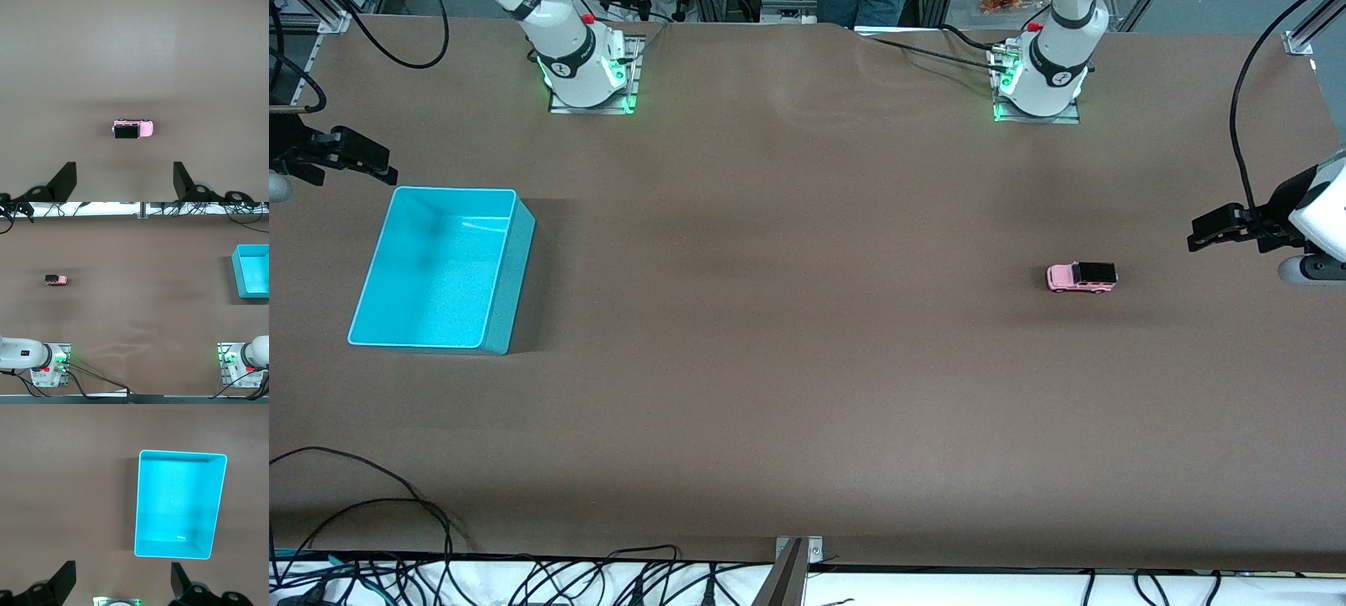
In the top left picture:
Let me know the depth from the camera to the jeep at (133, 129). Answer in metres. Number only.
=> 0.506
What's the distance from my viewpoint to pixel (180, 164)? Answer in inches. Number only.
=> 6.3
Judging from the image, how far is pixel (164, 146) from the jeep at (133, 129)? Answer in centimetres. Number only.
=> 13.6
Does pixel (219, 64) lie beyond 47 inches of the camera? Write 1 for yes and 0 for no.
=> 0
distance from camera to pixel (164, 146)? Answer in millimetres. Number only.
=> 559
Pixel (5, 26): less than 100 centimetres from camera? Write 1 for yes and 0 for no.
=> 1
